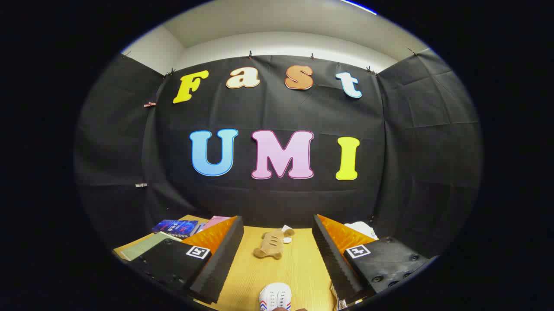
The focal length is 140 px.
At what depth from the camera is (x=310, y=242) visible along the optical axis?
0.560 meters

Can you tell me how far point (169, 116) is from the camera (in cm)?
79.4

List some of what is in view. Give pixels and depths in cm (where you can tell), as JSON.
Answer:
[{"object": "wooden bench", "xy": [298, 272]}, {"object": "tan plush toy", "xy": [270, 245], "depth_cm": 47.7}]

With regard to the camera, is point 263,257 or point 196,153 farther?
point 196,153

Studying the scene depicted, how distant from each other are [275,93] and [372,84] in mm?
913

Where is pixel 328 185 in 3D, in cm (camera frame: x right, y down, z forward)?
(30.1, 18.0, 85.0)

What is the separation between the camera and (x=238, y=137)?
0.818 metres

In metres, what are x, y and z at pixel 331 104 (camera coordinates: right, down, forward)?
(0.353, -0.451, 0.873)

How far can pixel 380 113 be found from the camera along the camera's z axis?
2.907 feet

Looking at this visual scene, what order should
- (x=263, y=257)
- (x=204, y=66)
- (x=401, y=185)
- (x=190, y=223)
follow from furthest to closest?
(x=204, y=66), (x=401, y=185), (x=190, y=223), (x=263, y=257)

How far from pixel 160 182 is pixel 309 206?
1.126 metres

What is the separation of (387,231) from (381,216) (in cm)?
16.1

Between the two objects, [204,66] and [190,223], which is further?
[204,66]

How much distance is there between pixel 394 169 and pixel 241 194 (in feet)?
3.500

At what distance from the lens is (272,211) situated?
81.9 centimetres

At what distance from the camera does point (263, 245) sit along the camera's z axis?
0.479 meters

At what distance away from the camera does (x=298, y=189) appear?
835mm

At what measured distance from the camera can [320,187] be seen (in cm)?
84.5
